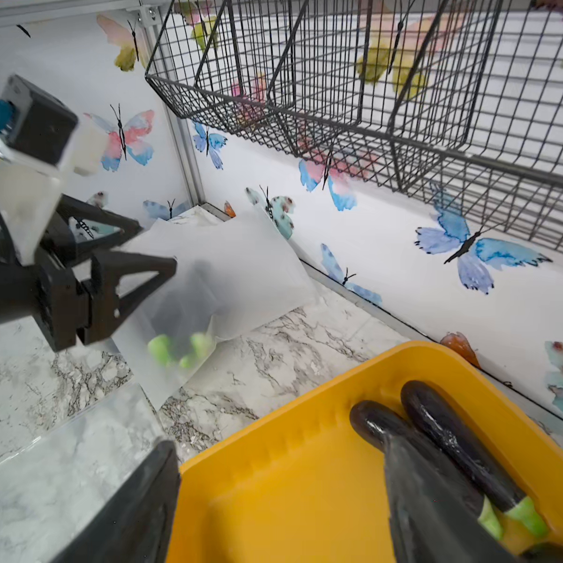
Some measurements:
**Question:** Along the gripper's forward direction, how far do the fingertips have left to the dark eggplant near column 434, row 417?
**Answer:** 18.2 centimeters.

**Question:** In the left-right direction, how far is the tray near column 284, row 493 from the fingers?
**Answer:** 1.1 centimeters to the right.

**Question:** If you want to line up with the dark eggplant near column 434, row 417, is it a left or a right move?
**Answer:** Right.

